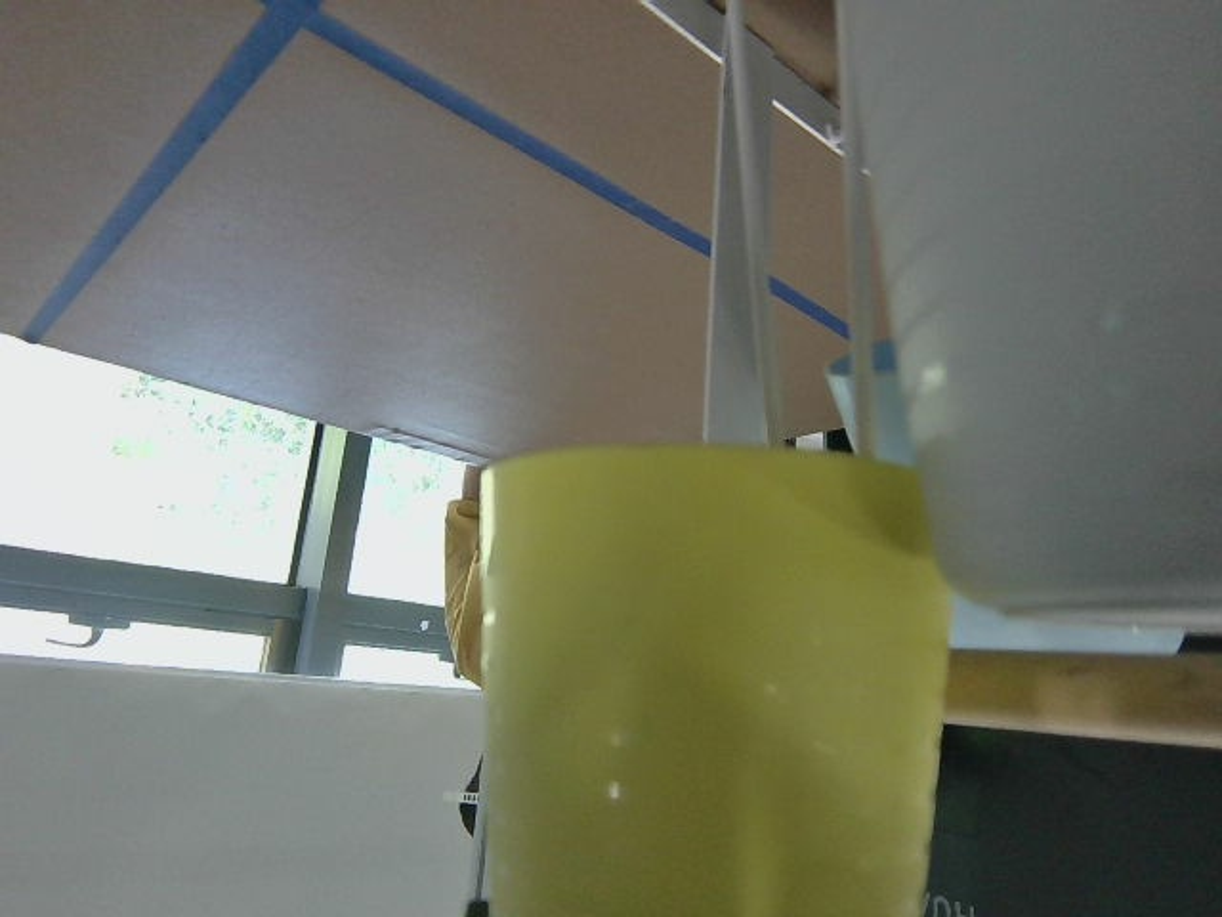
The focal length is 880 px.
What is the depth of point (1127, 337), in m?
0.070
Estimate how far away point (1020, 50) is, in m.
0.079
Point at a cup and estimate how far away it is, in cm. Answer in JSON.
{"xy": [715, 621], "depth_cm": 9.0}
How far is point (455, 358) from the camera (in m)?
0.503
